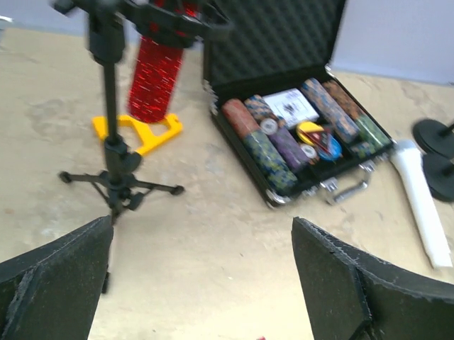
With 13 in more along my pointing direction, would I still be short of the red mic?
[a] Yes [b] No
b
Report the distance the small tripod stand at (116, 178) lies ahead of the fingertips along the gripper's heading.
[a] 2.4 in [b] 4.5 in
b
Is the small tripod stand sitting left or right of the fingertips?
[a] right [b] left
b
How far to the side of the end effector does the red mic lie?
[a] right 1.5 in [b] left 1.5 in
b
